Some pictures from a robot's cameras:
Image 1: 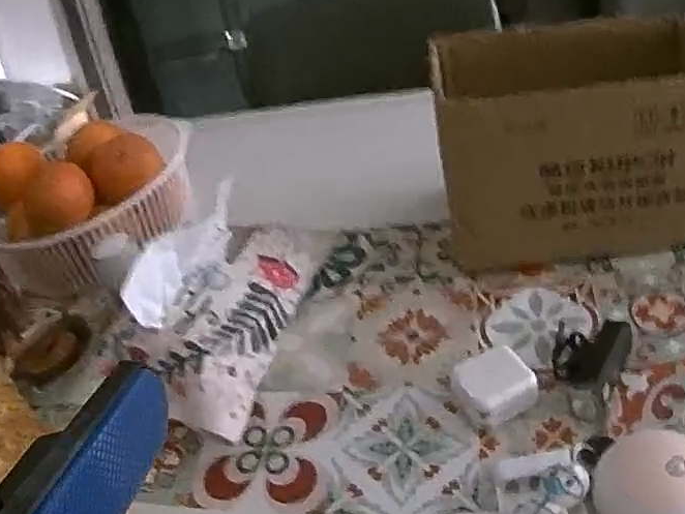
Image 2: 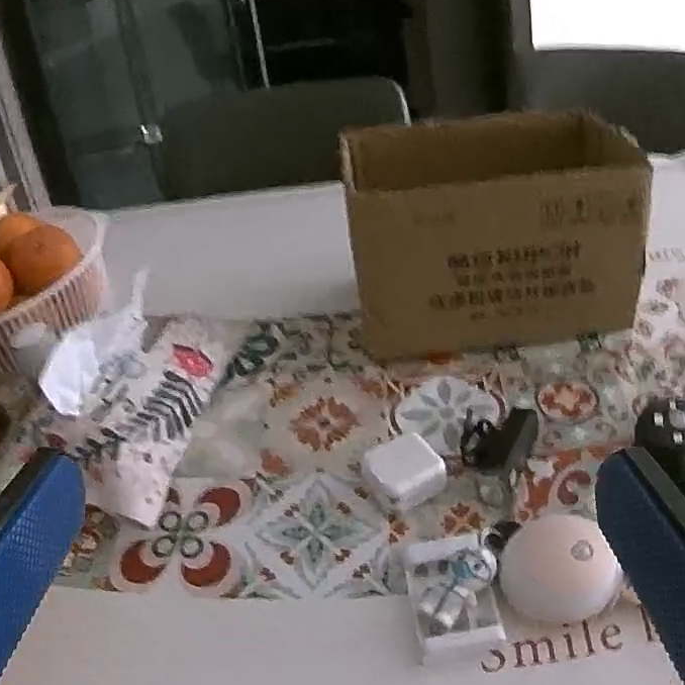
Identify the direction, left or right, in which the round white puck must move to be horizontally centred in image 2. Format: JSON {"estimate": "left"}
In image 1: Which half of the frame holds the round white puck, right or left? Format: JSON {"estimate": "right"}
